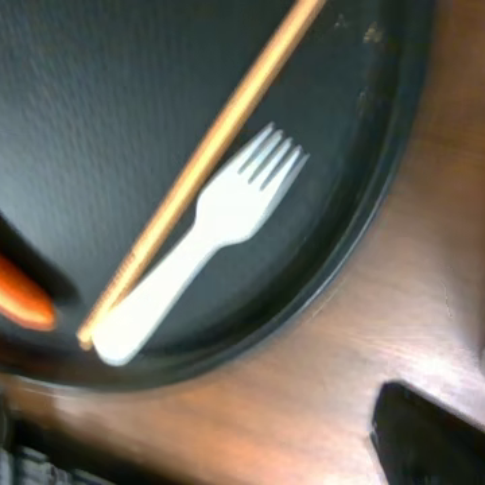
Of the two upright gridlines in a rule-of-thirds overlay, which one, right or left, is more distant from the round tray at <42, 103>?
right
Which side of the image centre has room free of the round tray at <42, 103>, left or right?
right
